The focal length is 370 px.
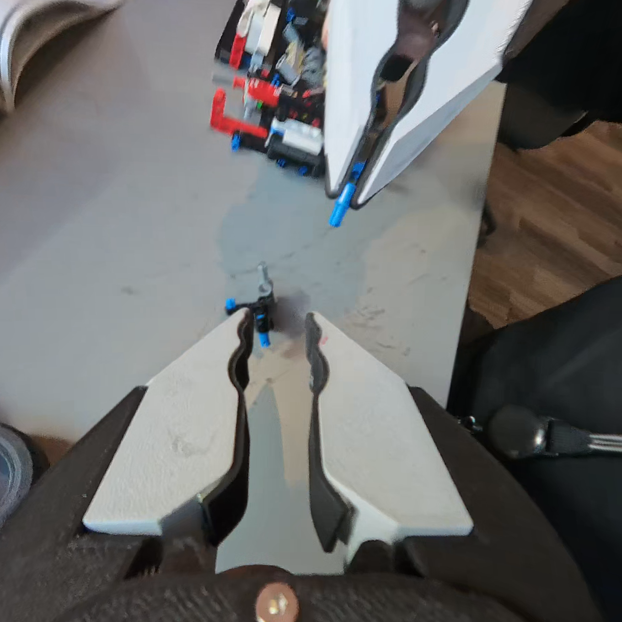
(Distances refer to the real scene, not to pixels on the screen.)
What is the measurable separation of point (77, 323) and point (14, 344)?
0.026 metres

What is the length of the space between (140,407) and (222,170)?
201 millimetres

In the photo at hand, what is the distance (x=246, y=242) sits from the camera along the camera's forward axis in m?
0.226

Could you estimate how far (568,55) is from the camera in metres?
0.290

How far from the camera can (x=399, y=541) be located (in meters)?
0.060

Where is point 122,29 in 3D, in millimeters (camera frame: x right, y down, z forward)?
(-139, -201, 279)

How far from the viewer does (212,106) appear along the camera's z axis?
0.249 m

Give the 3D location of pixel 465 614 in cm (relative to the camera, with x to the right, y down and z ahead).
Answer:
(2.0, 4.1, 4.7)

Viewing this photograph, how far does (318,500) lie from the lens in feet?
0.237

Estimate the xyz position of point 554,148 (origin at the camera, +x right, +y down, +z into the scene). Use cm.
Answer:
(121.6, -80.4, 209.1)

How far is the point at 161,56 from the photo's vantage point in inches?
11.05

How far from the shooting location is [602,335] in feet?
0.721

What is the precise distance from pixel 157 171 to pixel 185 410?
0.192 metres

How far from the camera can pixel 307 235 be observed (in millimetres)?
247

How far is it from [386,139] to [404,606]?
0.136 m

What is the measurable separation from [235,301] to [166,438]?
5.16 inches

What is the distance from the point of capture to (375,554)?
0.056m

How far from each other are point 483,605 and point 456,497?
0.019 meters
